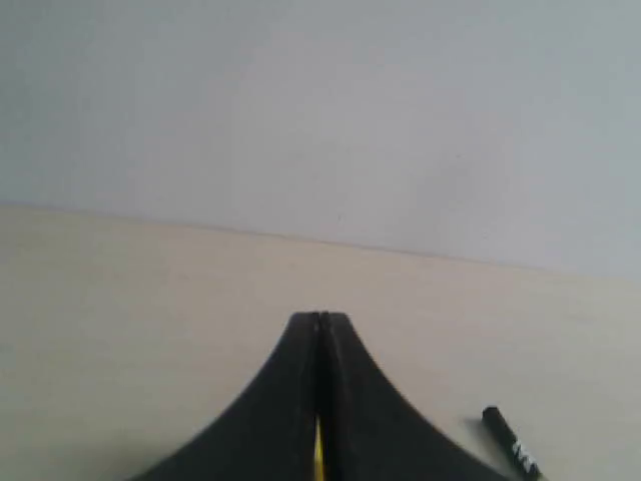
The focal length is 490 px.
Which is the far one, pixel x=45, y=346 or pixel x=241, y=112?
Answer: Pixel x=241, y=112
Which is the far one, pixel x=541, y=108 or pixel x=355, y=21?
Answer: Pixel x=541, y=108
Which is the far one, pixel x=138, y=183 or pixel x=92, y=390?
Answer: Pixel x=138, y=183
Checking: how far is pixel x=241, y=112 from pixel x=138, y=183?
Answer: 165 mm
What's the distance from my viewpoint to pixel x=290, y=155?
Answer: 661 mm
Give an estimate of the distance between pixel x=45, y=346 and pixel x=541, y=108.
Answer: 659 mm
